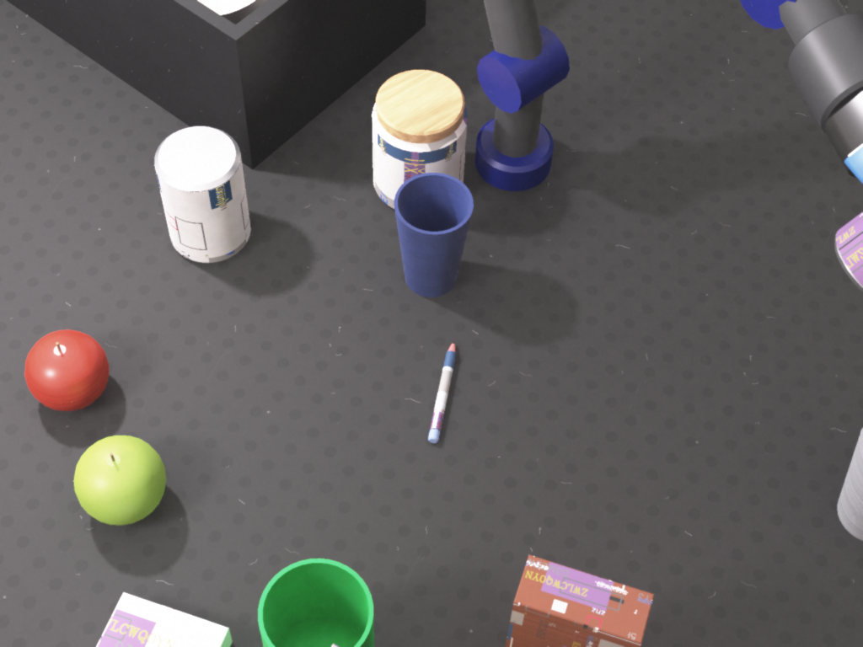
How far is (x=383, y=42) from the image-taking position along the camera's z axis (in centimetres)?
138.5

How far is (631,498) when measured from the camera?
3.712 ft

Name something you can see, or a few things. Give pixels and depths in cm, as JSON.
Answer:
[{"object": "pen", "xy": [442, 394], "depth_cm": 117.3}, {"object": "jar", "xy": [417, 130], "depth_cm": 120.0}]

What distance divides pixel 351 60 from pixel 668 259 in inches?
14.50

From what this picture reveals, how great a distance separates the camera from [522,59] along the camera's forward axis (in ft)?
3.914

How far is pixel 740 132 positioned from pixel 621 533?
462mm

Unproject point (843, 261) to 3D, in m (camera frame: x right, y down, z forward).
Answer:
(0.286, -0.043, 0.955)

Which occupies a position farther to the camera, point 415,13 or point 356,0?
point 415,13

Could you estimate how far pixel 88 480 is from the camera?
106.3 centimetres

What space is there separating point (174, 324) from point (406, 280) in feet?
0.689

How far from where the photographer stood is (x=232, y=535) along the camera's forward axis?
110.4cm

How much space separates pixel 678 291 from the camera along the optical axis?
1250mm

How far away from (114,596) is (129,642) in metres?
0.060

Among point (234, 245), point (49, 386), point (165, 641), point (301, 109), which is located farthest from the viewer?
point (301, 109)

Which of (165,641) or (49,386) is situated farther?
(49,386)

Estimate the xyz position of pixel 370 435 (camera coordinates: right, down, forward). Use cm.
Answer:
(-5.2, 9.4, 115.9)

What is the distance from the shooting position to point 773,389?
119.4cm

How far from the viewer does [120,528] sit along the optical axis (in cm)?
110.5
